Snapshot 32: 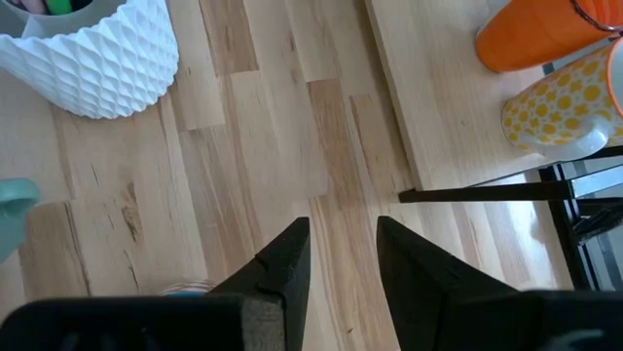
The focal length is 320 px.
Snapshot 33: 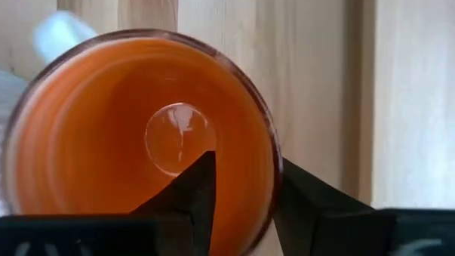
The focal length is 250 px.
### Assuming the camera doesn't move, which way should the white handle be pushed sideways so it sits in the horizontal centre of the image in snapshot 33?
right

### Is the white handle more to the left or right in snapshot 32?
right

